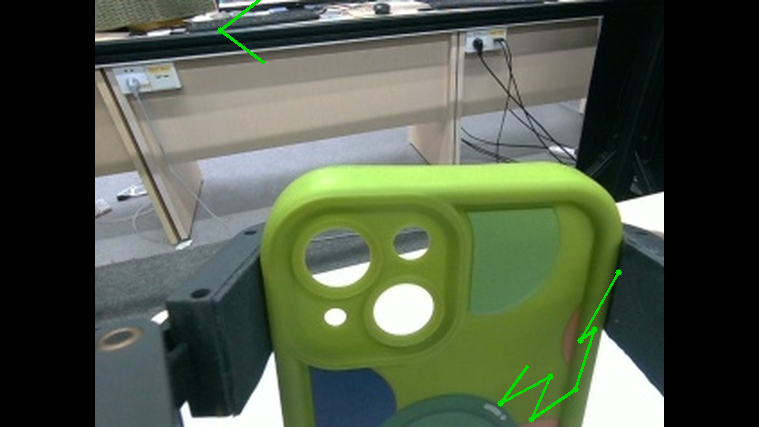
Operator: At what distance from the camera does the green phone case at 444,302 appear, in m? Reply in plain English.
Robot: 0.08 metres, roughly.
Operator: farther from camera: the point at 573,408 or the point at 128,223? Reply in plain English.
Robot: My answer is the point at 128,223.
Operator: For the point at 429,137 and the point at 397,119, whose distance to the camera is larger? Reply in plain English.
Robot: The point at 429,137 lies farther out.
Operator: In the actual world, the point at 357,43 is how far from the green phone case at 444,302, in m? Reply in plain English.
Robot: Estimated: 1.48 metres.
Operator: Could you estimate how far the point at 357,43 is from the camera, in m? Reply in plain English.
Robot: 1.42 metres or so.
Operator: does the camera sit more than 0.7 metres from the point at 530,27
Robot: yes
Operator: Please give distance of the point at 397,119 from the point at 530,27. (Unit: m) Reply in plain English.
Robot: Estimated: 0.63 metres.
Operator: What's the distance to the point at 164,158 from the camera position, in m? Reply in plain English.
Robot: Looks like 1.45 metres.
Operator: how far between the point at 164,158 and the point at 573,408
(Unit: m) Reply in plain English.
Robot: Around 1.60 metres, point to point.
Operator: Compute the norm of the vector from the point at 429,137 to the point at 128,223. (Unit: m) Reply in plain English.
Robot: Around 1.41 metres.
